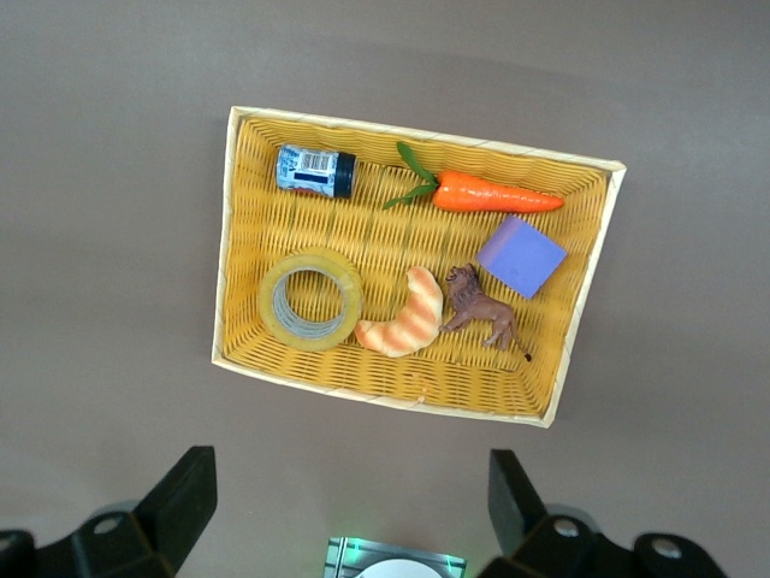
Q1. Is the yellow basket at pixel (461, 378) wider than a width of 20 cm?
A1. Yep.

Q2. Can you tell me if the yellow basket at pixel (461, 378) is right or left of the tape in this shot?
A2. Right.

Q3. What displacement of the yellow basket at pixel (461, 378), in camera-frame left/right, up/down and forward/back, would make it coincide with the croissant at pixel (397, 337)? In cm, please.
A3. Left by 7.6 cm; up by 5.1 cm; back by 2.3 cm.

